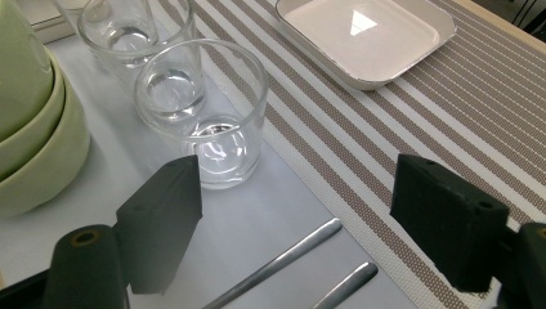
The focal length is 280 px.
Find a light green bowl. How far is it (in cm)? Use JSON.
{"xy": [40, 179], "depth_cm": 16.7}
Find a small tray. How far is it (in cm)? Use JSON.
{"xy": [368, 36], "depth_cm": 30.1}
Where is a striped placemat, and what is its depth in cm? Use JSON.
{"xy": [457, 113], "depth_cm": 25.6}
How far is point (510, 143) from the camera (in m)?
0.243
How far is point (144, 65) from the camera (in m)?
0.163
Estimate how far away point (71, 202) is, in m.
0.207
